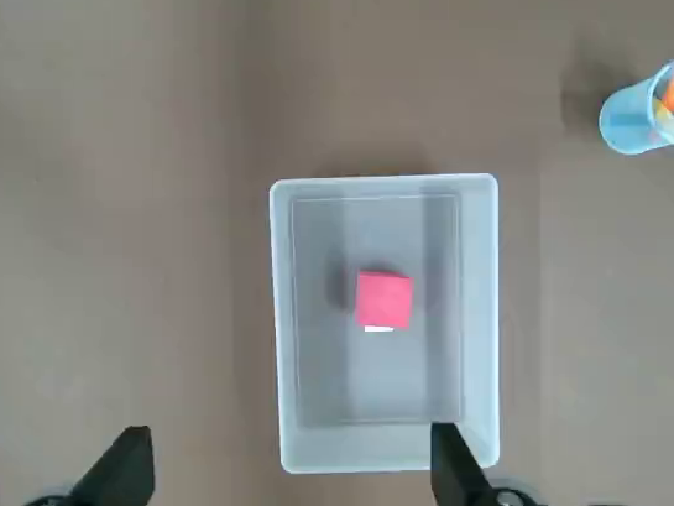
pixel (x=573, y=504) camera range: 62.8 centimeters
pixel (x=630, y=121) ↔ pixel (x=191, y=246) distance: 53.6 centimeters
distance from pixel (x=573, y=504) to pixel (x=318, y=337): 40.1 centimeters
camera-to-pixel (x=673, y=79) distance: 51.2 centimeters
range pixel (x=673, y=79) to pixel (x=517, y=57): 16.5 centimeters
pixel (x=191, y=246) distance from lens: 60.1 centimeters
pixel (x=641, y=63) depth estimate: 59.7 centimeters
